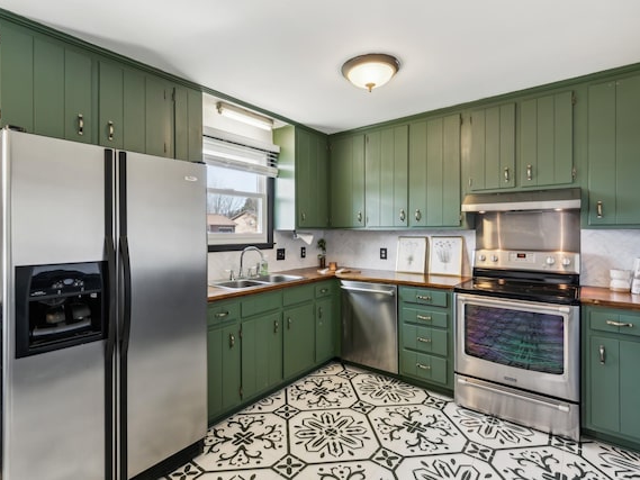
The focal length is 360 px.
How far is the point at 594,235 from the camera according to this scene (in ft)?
9.11

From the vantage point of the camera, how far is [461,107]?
3.13 m

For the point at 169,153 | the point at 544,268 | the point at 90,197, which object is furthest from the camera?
the point at 544,268

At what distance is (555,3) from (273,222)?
273 centimetres

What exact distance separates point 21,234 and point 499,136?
3212 mm

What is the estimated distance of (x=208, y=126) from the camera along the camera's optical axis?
2961 mm

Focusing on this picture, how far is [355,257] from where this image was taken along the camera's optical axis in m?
4.13

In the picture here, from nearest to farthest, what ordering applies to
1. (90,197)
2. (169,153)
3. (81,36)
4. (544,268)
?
(90,197) < (81,36) < (169,153) < (544,268)

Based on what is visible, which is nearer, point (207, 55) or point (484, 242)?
point (207, 55)

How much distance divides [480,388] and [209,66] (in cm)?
300

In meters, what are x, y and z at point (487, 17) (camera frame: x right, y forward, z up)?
(0.86, 1.84, 1.15)

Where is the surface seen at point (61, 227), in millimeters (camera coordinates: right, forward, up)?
(-1147, 1569, 55)

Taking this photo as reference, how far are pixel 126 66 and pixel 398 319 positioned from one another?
2788 mm

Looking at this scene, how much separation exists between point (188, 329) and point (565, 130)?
2.99m

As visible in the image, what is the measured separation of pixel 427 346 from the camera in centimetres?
301

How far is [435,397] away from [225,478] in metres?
1.77

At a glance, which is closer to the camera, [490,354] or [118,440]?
[118,440]

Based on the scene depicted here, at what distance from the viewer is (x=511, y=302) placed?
2558 mm

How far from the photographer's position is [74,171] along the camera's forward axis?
161 cm

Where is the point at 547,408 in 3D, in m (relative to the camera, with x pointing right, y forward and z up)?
(1.53, 2.42, -1.14)

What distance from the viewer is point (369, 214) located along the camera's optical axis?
372 cm

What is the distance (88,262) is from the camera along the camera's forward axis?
1656 millimetres
